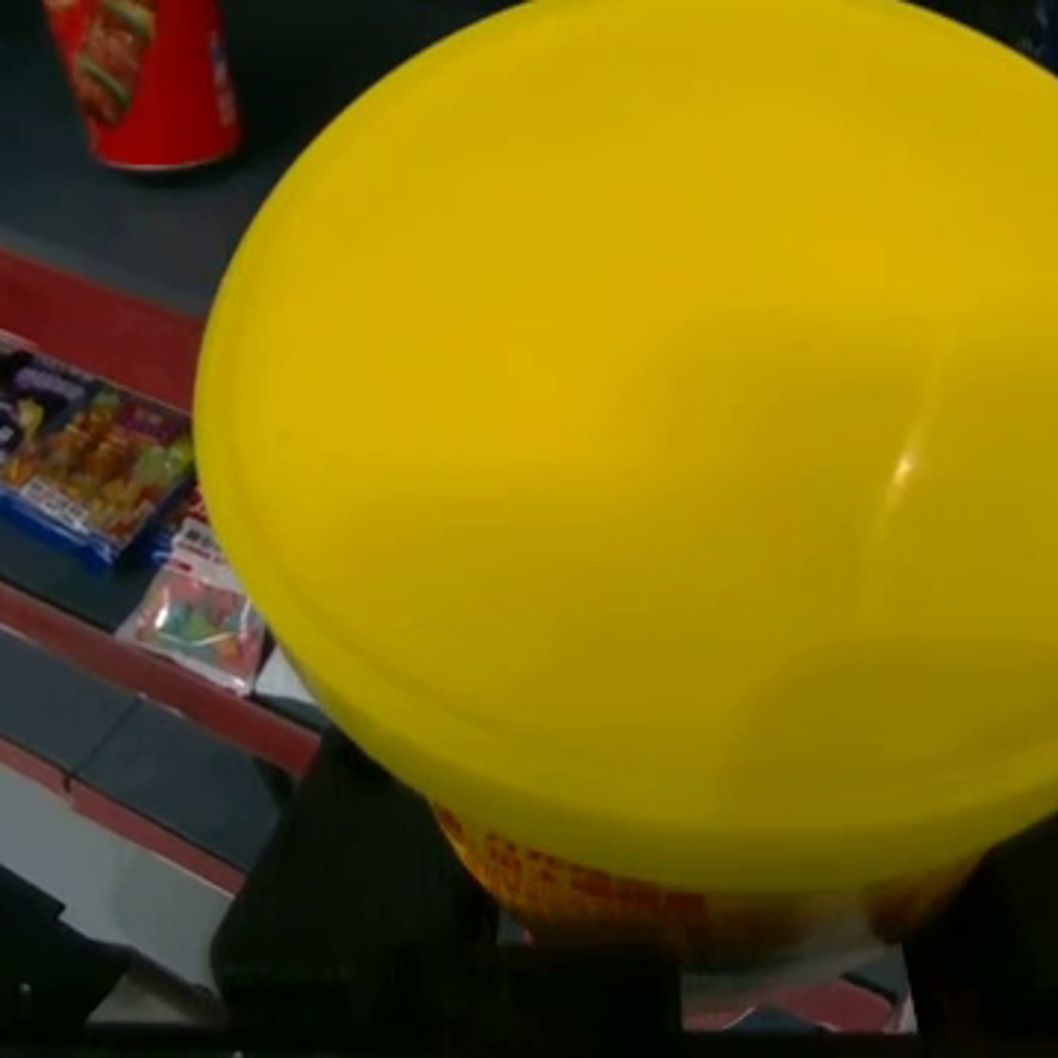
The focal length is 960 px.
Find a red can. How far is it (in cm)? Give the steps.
Location: (142, 45)
Edge pixels: (75, 91), (226, 64)
Apparent size = √((226 - 75)² + (91 - 64)²) = 153 px
Physical size ≈ 6.2 cm
Depth = focal length × physical size / apparent size = 960 × 6.2 / 153 = 38.9 cm
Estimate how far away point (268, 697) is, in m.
0.735
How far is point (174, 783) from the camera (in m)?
1.120
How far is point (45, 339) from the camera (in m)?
0.410
